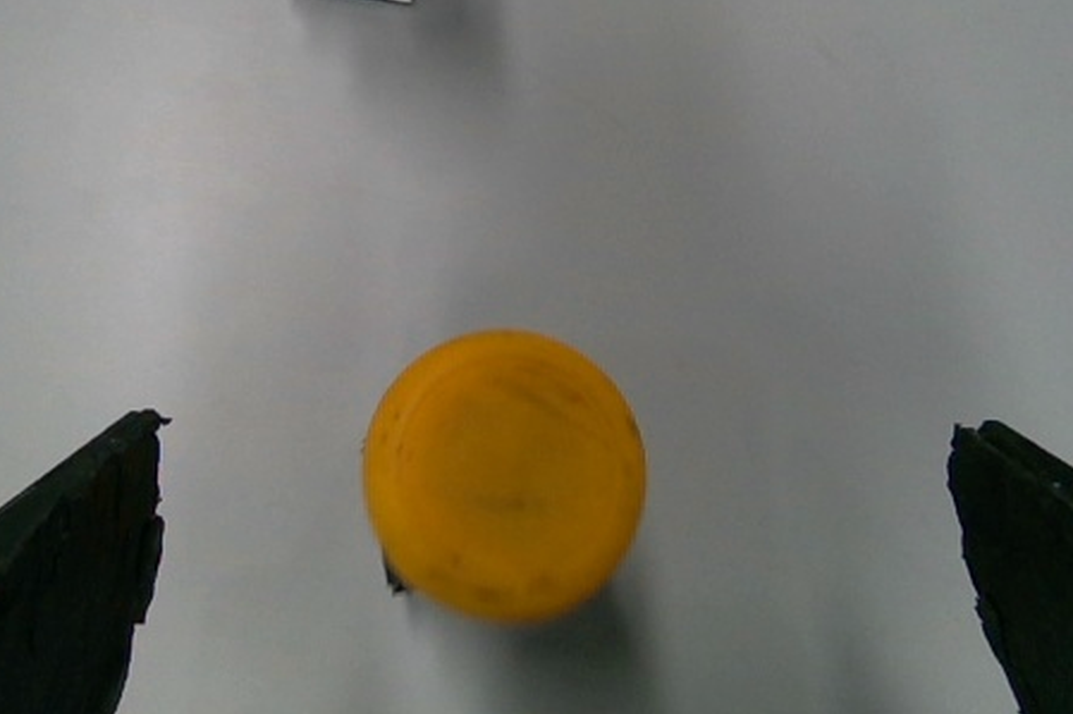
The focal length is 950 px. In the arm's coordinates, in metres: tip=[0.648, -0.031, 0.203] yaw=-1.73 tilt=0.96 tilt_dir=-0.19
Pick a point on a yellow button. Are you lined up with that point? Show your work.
Yellow button: pixel (505, 474)
Where the gripper would land if lowered vertically: (517, 481)
Offset right in the picture ~ -0.001 m
Offset up in the picture ~ 0.001 m
Picture right, in the arm's axes = (cos(yaw), sin(yaw)) = (cos(-1.73), sin(-1.73)) = (-0.159, -0.987)
Picture up, in the arm's axes = (-sin(yaw), cos(yaw)) = (0.987, -0.159)
Move = offset right * picture right + offset up * picture up = -0.001 * (-0.159, -0.987) + 0.001 * (0.987, -0.159) = (0.001, 0.001) m
Target = tip + move = (0.648, -0.031) + (0.001, 0.001) = (0.649, -0.030) m
Length of the move = sqrt(0.001**2 + 0.001**2) = 0.001 m
Lined up (within 0.02 m)? 0.001 < 0.02, so yes
